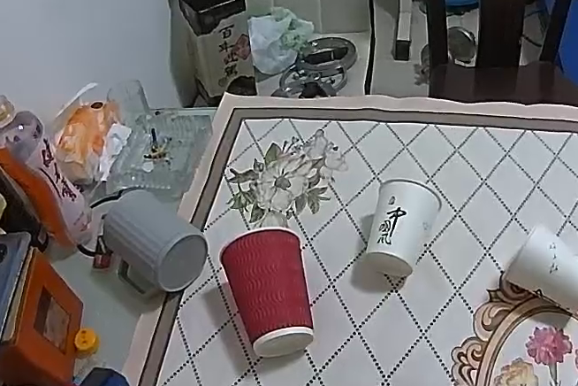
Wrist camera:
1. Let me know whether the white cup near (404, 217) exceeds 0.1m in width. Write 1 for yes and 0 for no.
0
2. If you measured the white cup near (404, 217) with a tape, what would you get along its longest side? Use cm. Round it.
Approx. 10cm
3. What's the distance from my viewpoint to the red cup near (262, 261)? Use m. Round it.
Approx. 0.52m
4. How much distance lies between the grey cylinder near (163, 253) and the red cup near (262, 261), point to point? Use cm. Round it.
Approx. 11cm
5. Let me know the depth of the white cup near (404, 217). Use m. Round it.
Approx. 0.57m
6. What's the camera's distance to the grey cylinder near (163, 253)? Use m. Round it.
Approx. 0.54m
